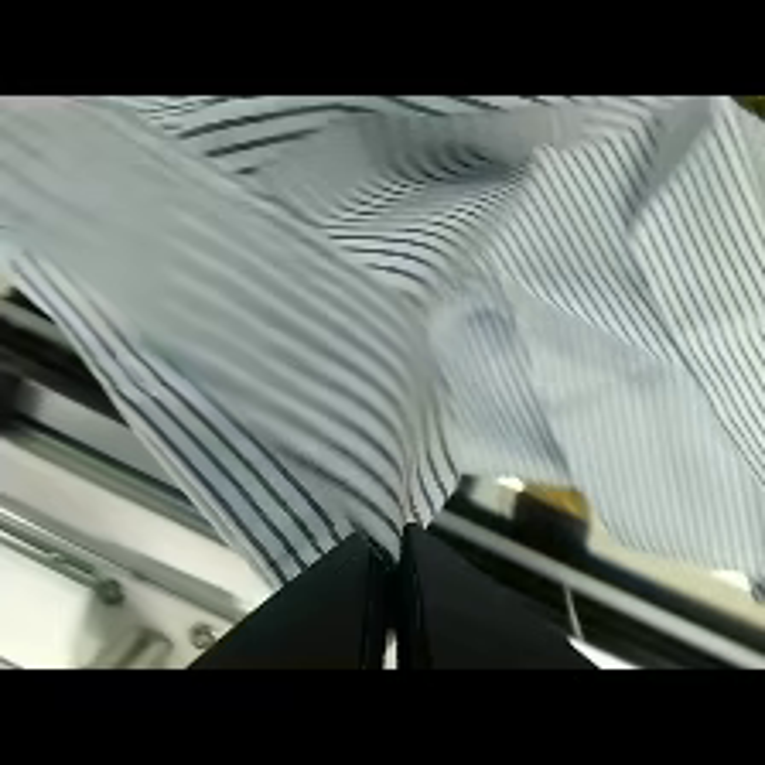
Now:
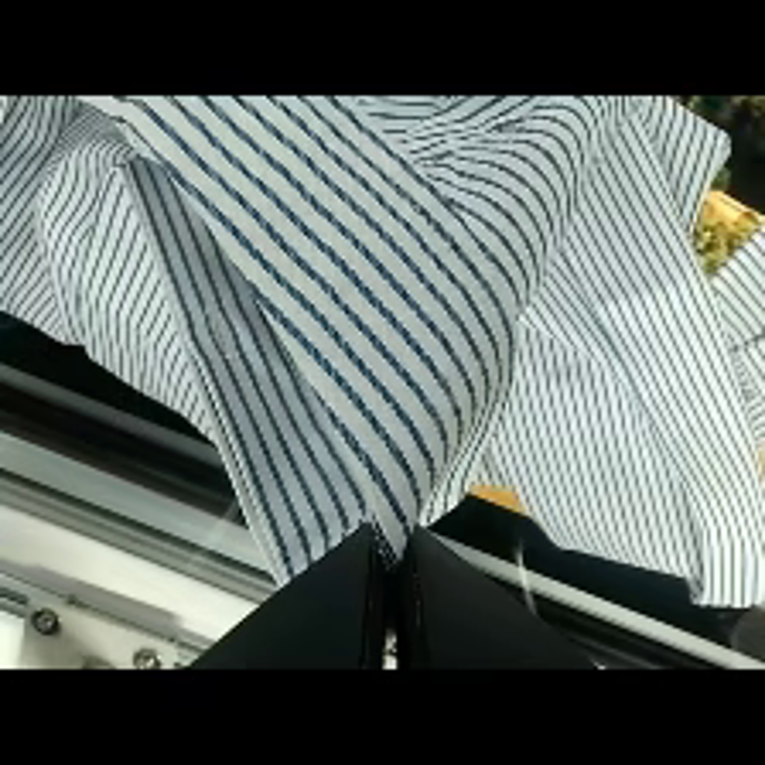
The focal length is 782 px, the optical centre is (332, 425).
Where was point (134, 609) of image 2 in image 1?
[193, 586]
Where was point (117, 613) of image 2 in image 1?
[177, 588]
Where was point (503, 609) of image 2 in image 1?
on the gripper
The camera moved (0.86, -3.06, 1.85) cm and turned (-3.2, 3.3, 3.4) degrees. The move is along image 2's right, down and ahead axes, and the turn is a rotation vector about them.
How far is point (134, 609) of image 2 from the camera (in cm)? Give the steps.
In image 1: (193, 586)
Lens distortion: small
Without the rotation = (193, 586) rotated by (3.2, -3.3, -3.4) degrees = (156, 552)
Disparity in y = 552 - 609 = -57 px
Pixels from centre = 552 - 425 = 127 px
Depth = (focal length * move down - pixels from centre * move ahead) / disparity = (782 * (-3.06) - 127 * 1.85) / (-57) = (-2392.92 - 234.95) / (-57) = -2627.87 / (-57) = 46.1 cm
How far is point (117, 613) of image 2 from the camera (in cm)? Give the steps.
In image 1: (177, 588)
Lens distortion: small
Without the rotation = (177, 588) rotated by (3.2, -3.3, -3.4) degrees = (140, 555)
Disparity in y = 555 - 613 = -58 px
Pixels from centre = 555 - 425 = 130 px
Depth = (focal length * move down - pixels from centre * move ahead) / disparity = (782 * (-3.06) - 130 * 1.85) / (-58) = (-2392.92 - 240.5) / (-58) = -2633.42 / (-58) = 45.4 cm
